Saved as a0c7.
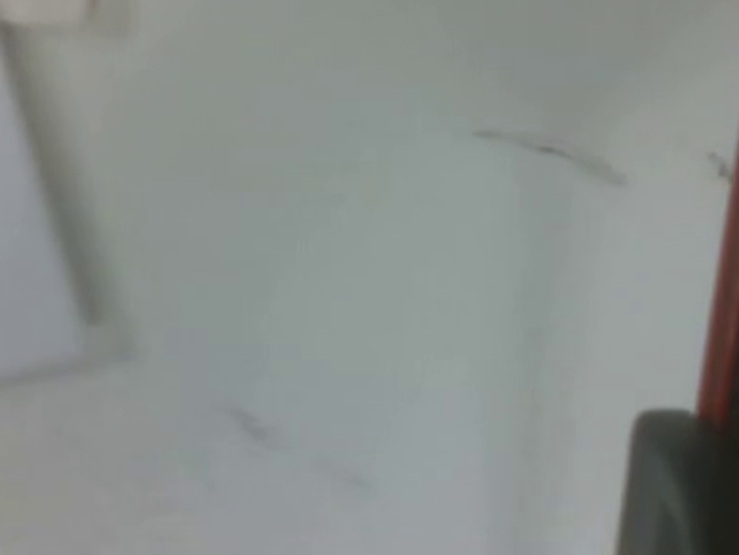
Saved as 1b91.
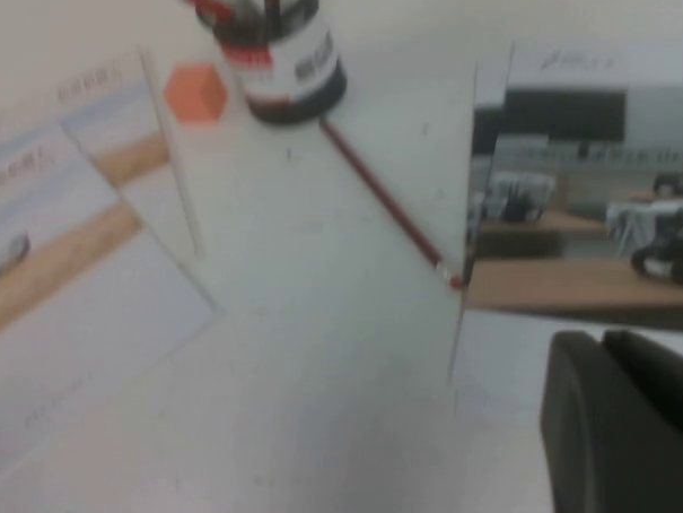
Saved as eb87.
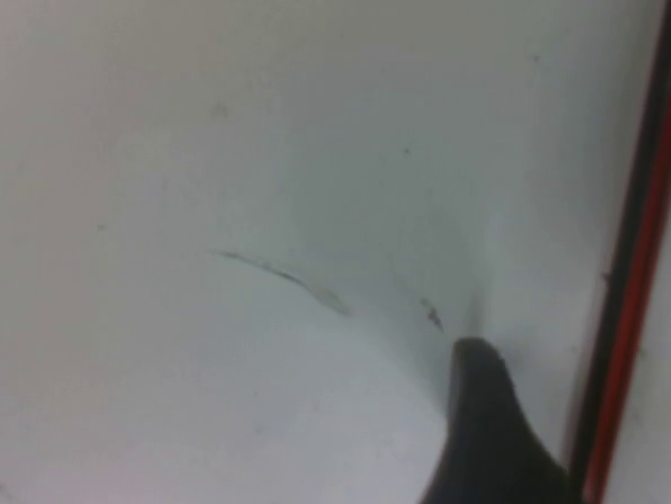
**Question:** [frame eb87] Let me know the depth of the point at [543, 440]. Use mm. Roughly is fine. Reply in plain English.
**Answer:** Along the camera's viewing axis, the point at [543, 440] is 80 millimeters out.

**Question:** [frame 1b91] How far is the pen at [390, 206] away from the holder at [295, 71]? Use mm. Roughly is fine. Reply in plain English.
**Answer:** The real-world distance between the pen at [390, 206] and the holder at [295, 71] is approximately 123 millimeters.

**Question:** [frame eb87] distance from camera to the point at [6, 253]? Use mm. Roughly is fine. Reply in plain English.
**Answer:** The point at [6, 253] sits 126 millimeters from the camera.

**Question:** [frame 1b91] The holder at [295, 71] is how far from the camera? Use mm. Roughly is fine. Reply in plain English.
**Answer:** Along the camera's viewing axis, the holder at [295, 71] is 493 millimeters out.

